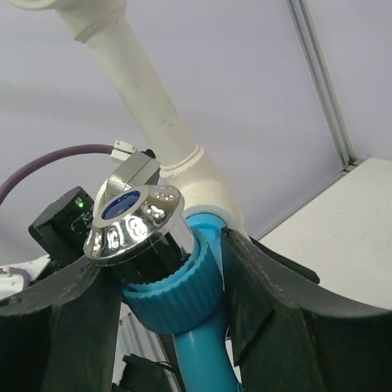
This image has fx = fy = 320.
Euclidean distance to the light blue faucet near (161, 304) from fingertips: 5.2 cm.
